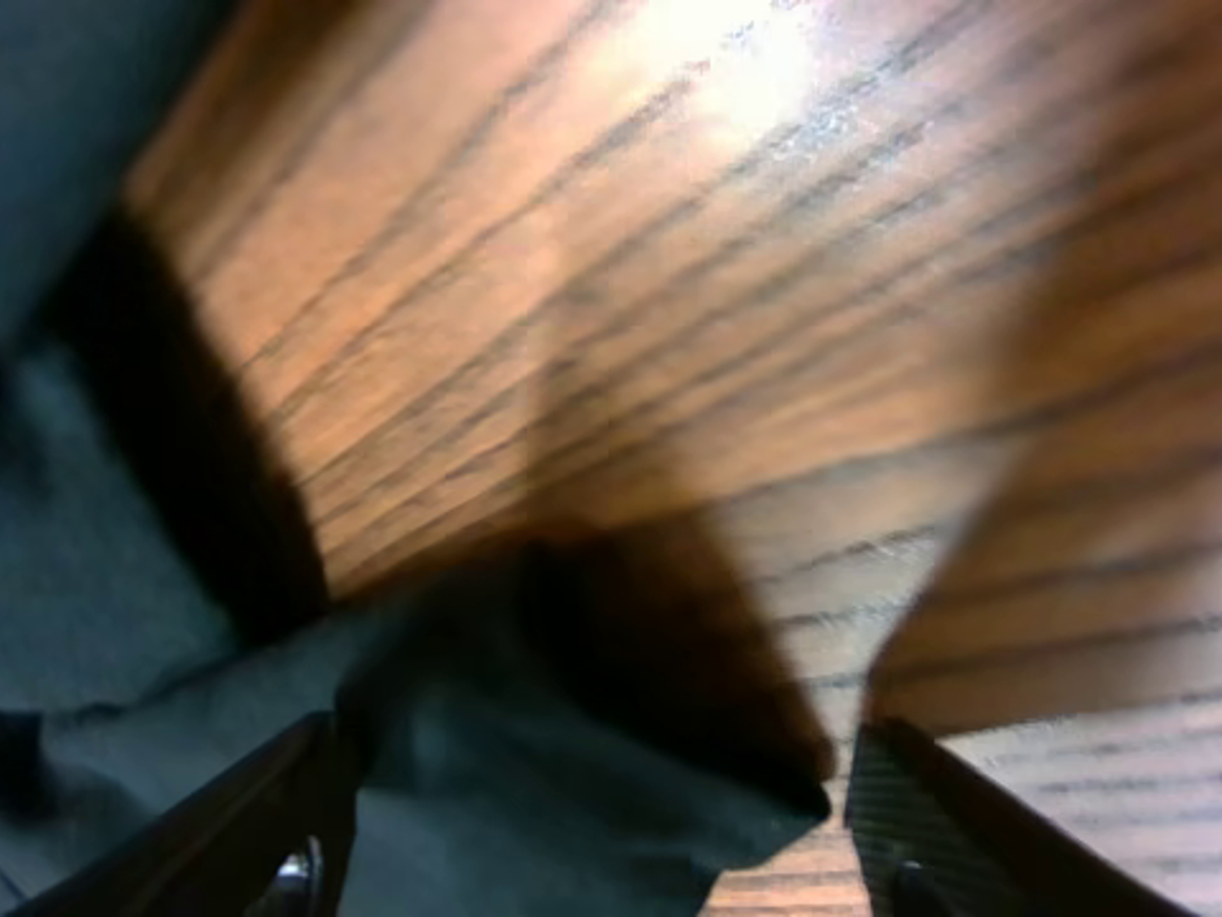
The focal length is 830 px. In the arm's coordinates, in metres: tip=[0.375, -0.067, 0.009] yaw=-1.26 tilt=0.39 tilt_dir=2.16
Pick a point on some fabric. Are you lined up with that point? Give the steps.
Fabric: pixel (39, 678)
Going straight down, the gripper lands at: (629, 696)
Gap right in the image ≈ -0.089 m
Gap up in the image ≈ -0.016 m (as if seen from straight overhead; perspective puts the point's pixel above the landing spot)
Image right, in the arm's axes = (cos(yaw), sin(yaw)) = (cos(-1.26), sin(-1.26)) = (0.306, -0.952)
Image up, in the arm's axes = (-sin(yaw), cos(yaw)) = (0.952, 0.306)
Move = gap right * image right + gap up * image up = -0.089 * (0.306, -0.952) + (-0.016) * (0.952, 0.306) = (-0.042, 0.080) m
Target = tip + move = (0.375, -0.067) + (-0.042, 0.080) = (0.333, 0.013) m
Length of the move = sqrt((-0.042)^2 + 0.080^2) = 0.090 m
Lined up (within 0.02 m)? 0.090 >= 0.02, so no
